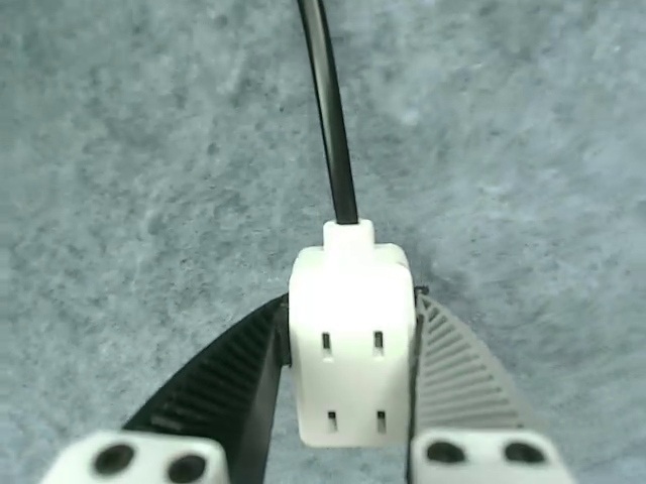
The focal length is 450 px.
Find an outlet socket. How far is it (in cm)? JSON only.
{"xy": [352, 353], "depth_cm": 10.9}
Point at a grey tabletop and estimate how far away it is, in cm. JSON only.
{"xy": [122, 151], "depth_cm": 12.2}
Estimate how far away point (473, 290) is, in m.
0.138
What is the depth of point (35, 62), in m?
0.111
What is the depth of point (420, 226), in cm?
12.8
